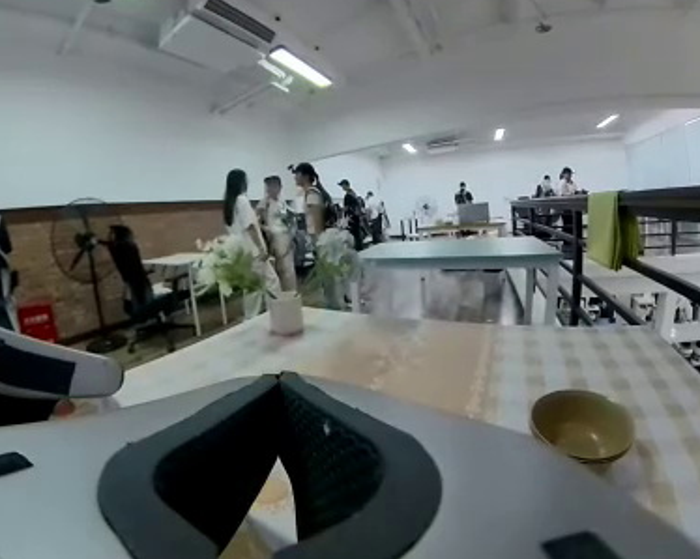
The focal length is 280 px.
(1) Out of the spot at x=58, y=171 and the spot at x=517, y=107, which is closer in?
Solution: the spot at x=58, y=171
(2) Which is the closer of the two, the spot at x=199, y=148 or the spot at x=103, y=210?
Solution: the spot at x=103, y=210
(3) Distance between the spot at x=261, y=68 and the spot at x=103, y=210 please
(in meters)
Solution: 2.52 m
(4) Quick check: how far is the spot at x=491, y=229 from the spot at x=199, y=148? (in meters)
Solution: 3.77 m
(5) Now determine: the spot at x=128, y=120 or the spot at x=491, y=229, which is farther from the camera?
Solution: the spot at x=491, y=229
